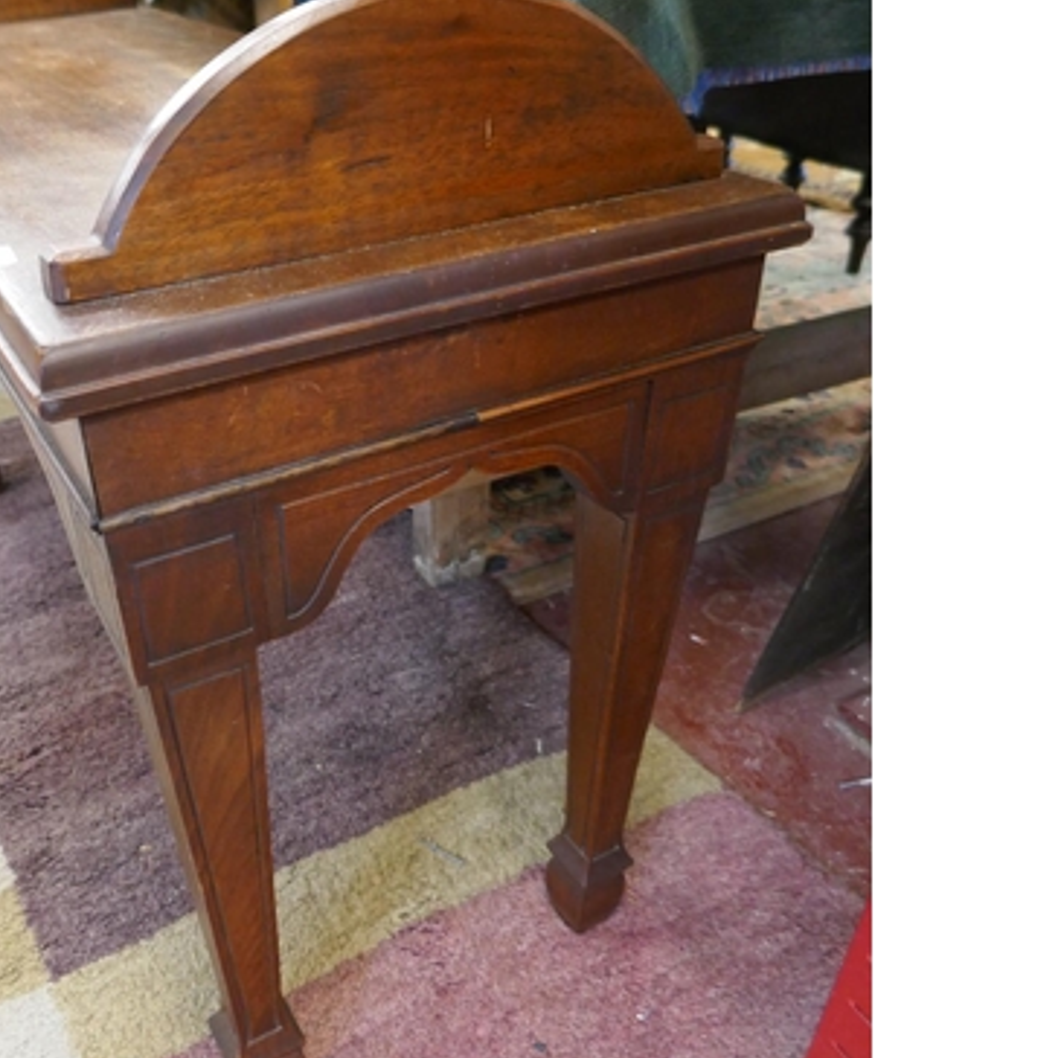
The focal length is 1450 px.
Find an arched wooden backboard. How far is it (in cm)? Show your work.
Pixel: (382, 135)
Edge pixels: (45, 263), (649, 71)
Size in the image = √((649 − 45)² + (263 − 71)²) = 634 px
True size ≈ 30.4 cm
Distance from the camera = focal length × true size ÷ size in the image = 1450 × 30.4 ÷ 634 = 69.5 cm
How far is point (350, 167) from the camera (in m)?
0.701
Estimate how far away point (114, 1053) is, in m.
1.025
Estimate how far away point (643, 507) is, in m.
0.889
